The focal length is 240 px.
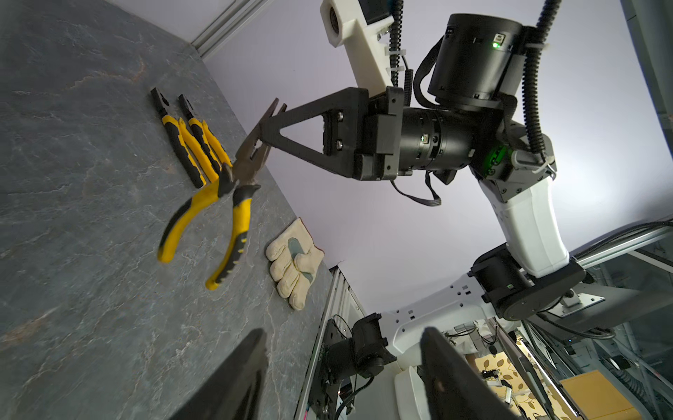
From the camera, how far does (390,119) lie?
155 millimetres

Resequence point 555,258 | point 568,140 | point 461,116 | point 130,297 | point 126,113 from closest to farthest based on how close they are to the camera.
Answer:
1. point 461,116
2. point 130,297
3. point 555,258
4. point 126,113
5. point 568,140

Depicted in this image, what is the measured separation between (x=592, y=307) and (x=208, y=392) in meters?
0.874

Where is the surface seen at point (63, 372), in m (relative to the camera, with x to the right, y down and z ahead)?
(-0.218, 0.123, 0.186)

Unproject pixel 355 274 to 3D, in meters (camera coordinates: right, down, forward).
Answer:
(0.054, 0.211, 0.784)

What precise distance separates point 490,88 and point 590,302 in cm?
75.9

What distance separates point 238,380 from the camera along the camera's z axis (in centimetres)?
7.3

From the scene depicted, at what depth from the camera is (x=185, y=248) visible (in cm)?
32.9

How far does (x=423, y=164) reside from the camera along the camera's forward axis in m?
0.207

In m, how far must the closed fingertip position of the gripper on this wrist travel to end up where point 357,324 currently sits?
0.394

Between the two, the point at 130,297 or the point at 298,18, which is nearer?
the point at 130,297

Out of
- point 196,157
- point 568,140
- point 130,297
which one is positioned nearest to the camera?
point 130,297

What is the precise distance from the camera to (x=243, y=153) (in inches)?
6.41

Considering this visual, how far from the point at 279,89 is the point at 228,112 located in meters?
0.149

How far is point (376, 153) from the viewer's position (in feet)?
0.532

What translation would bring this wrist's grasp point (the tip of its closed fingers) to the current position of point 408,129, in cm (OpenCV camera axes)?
(5.3, -10.6, 8.7)

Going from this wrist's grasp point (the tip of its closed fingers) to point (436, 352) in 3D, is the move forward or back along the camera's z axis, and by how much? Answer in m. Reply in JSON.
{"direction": "back", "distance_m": 0.022}

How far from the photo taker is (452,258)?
0.727 metres

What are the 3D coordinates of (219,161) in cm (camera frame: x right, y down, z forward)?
(-24.1, -8.5, 47.3)

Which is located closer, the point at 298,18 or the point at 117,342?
the point at 117,342

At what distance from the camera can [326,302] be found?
62.2 centimetres

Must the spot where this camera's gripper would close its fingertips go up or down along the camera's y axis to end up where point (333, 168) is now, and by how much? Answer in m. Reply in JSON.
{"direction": "up", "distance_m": 0.077}

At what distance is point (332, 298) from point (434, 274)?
336 millimetres

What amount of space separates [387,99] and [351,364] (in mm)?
448

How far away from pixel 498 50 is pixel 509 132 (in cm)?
6.0

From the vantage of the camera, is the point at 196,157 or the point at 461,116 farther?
the point at 196,157

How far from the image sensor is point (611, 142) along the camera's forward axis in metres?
0.580
